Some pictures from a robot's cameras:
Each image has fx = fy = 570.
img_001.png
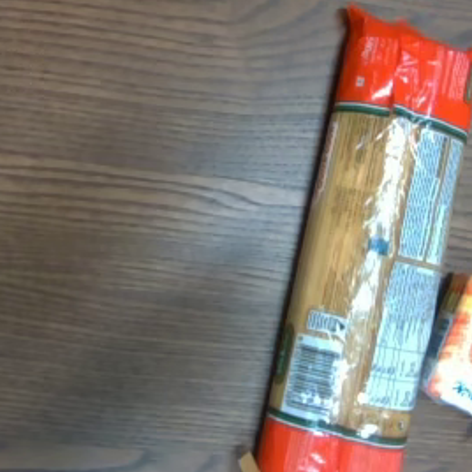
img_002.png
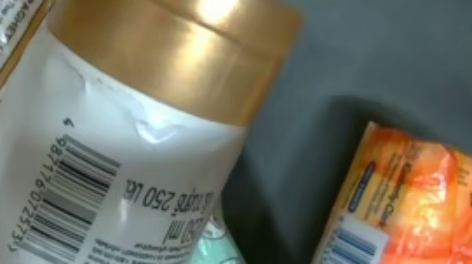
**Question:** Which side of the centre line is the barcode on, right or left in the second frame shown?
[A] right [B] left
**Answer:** B

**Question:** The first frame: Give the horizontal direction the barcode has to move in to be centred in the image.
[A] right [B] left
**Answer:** B

